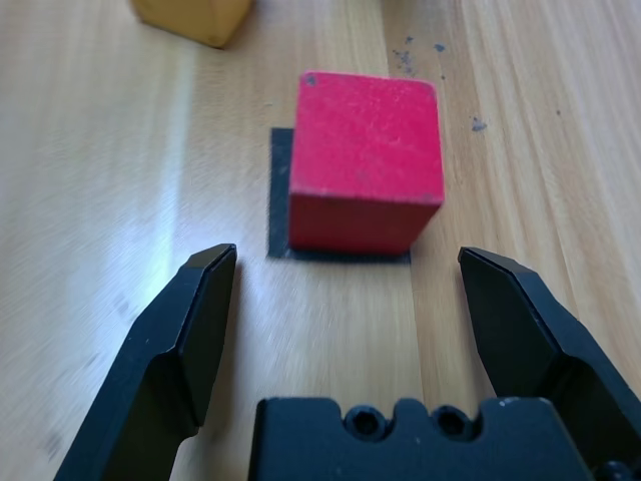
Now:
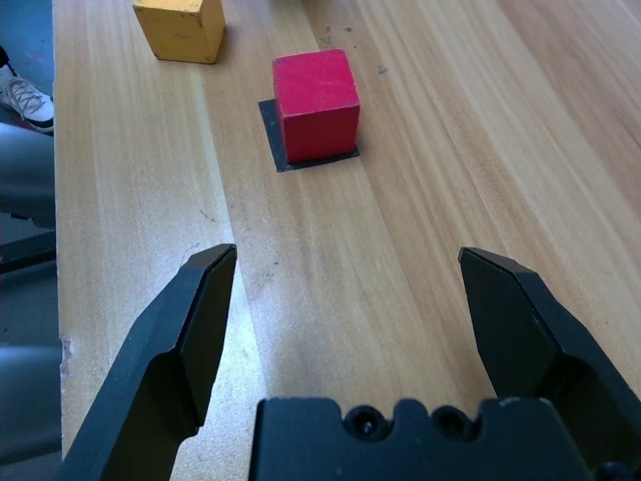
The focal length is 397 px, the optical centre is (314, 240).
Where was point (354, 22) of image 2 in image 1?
[450, 39]
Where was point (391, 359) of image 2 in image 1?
out of view
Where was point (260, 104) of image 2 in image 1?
[274, 132]
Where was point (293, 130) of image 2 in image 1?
[307, 212]
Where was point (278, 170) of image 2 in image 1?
[271, 255]
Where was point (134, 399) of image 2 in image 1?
on the gripper
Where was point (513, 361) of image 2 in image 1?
on the gripper
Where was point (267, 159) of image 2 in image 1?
[258, 230]
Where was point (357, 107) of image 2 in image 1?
[435, 205]
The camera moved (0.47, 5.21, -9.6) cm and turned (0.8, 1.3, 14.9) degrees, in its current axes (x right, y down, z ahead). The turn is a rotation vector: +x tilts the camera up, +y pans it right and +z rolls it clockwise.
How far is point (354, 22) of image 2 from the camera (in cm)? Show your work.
In image 1: (450, 39)
Lens distortion: small
Without the rotation = (450, 39) rotated by (-0.8, -1.3, -14.9) degrees = (385, 20)
Parallax in x = 385 - 354 = 31 px
Pixels from centre = 385 - 314 = 71 px
Depth = (focal length × move right - pixels from centre × move ahead) / parallax = (397 × 0.47 - 71 × (-9.6)) / 31 = (186.59 - (-681.6)) / 31 = 868.19 / 31 = 28.0 cm
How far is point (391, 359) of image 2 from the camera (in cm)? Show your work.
In image 1: out of view, so can't triangulate
Estimated depth ≈ 18.7 cm
